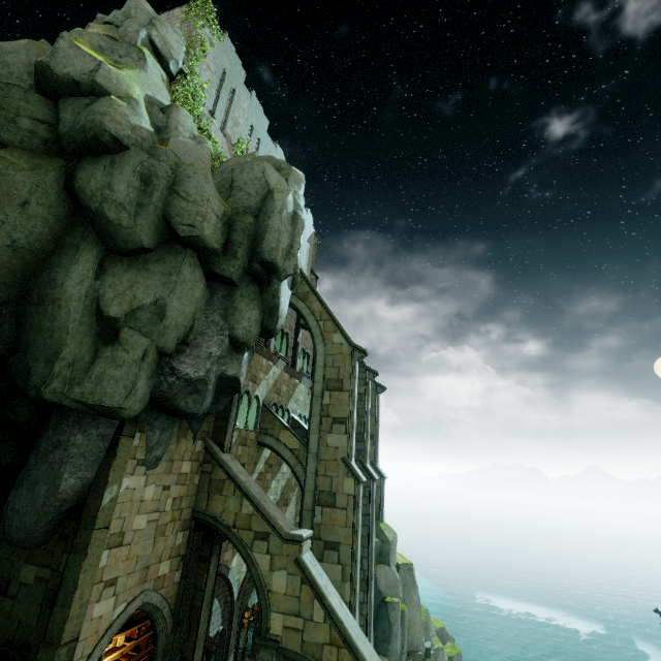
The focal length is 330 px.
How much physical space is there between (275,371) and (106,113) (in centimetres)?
1380

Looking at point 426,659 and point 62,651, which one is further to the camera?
point 426,659

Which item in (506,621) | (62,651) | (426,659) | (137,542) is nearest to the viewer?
(62,651)

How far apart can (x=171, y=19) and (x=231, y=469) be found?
22.5 metres

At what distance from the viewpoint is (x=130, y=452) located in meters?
9.98

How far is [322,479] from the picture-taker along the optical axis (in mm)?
15656

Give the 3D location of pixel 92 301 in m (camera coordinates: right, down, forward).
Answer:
(-6.71, -0.83, 9.32)

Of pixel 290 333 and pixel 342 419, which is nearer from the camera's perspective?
pixel 342 419

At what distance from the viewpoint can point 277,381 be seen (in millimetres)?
19922

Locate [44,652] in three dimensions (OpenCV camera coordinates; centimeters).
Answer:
(-689, 776, 797)

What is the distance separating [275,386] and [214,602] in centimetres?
1001

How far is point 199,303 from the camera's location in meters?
11.3

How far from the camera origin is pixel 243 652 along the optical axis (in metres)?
15.5

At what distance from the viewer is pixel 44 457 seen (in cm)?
901

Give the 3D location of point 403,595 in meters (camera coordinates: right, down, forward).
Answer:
(4.56, 16.58, 20.69)

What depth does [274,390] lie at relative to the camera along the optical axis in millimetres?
19484

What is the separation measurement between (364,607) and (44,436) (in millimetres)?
16624

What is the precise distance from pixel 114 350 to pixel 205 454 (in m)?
5.94

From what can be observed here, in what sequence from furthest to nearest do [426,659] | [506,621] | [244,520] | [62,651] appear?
[506,621], [426,659], [244,520], [62,651]

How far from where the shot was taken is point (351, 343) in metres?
17.8

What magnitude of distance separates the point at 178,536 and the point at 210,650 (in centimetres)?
565

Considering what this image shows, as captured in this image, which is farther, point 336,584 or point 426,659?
point 426,659

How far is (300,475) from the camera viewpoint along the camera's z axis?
52.5ft
